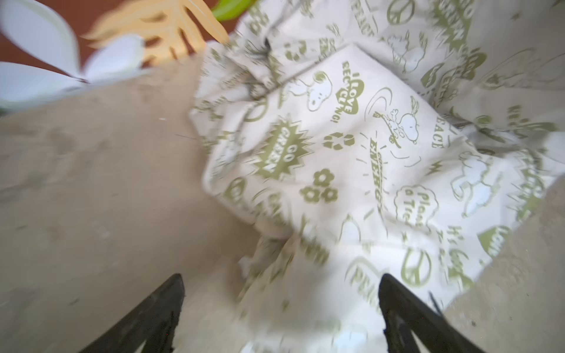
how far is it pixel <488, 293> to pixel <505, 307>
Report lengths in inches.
Best guess: 0.7 inches.
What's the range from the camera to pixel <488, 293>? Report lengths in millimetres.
Close to 218 millimetres.
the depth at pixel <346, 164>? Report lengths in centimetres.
Approximately 16.9 centimetres.
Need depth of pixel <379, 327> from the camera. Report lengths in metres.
0.138 metres, roughly.
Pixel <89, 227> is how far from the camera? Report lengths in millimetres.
Its depth is about 222 millimetres.
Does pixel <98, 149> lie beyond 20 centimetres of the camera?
yep
